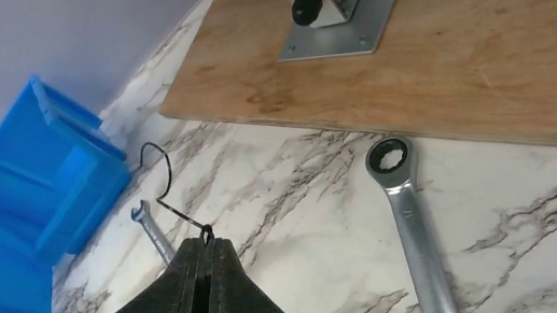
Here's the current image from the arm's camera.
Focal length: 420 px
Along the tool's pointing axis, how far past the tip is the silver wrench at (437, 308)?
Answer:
0.016 m
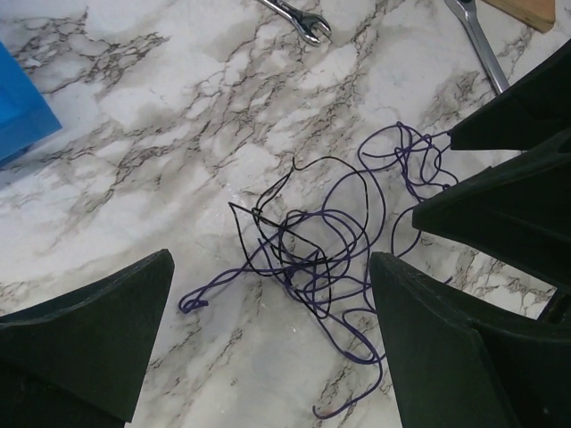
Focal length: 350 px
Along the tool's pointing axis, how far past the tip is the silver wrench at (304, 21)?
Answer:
0.243 m
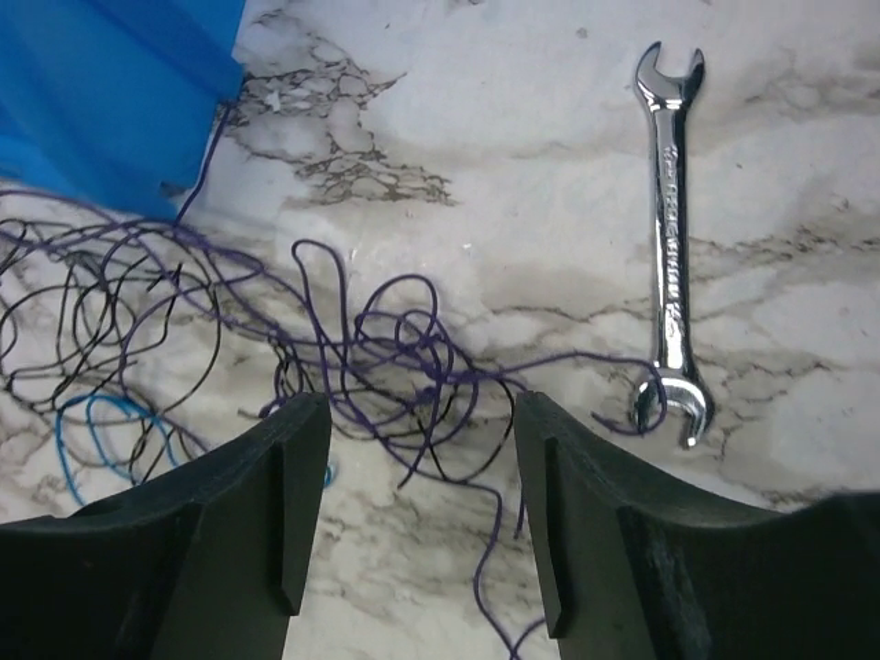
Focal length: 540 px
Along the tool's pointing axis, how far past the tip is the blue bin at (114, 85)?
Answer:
0.094 m
